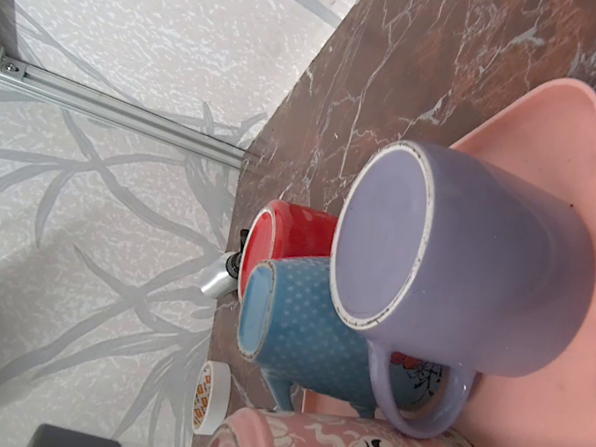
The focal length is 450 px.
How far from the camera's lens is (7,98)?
0.84m

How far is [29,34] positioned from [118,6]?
0.17 metres

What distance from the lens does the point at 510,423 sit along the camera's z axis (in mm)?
191

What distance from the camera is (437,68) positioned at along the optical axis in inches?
13.59

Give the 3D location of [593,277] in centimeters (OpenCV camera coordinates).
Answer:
(12.4, 2.1, 17.1)

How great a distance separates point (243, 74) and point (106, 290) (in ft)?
1.31

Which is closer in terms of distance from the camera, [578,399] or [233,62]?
[578,399]

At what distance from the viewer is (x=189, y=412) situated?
81.2 cm

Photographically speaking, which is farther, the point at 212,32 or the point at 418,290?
the point at 212,32

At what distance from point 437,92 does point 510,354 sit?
0.21 meters

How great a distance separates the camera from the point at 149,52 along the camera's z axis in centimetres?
76.3

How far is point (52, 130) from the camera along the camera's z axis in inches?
33.82

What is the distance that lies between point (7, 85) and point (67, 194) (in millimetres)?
179

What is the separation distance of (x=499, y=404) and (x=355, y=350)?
0.07 meters

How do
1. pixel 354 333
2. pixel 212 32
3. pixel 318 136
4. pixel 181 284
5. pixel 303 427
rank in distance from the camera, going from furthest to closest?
pixel 181 284
pixel 212 32
pixel 318 136
pixel 354 333
pixel 303 427

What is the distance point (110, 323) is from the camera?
2.652 ft

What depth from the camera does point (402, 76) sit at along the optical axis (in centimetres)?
39.4

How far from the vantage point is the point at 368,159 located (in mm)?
413

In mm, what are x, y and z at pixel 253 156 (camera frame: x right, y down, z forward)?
(-68, -103, 826)

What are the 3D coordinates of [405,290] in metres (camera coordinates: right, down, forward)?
(0.039, 0.023, 0.157)

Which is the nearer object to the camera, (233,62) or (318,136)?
(318,136)

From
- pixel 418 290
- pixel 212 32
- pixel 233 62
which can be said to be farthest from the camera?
pixel 233 62

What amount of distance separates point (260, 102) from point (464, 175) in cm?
68.4
